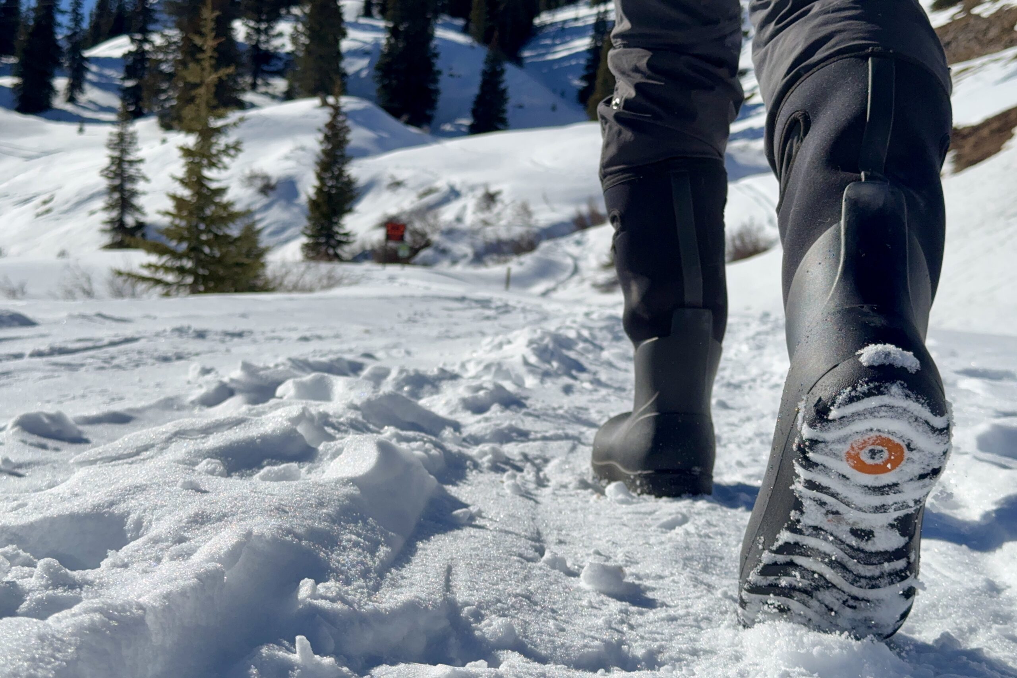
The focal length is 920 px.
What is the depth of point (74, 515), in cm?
75.0
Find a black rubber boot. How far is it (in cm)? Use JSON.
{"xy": [854, 353], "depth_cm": 65.9}
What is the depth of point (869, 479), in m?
0.65
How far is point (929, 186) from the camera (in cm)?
76.5
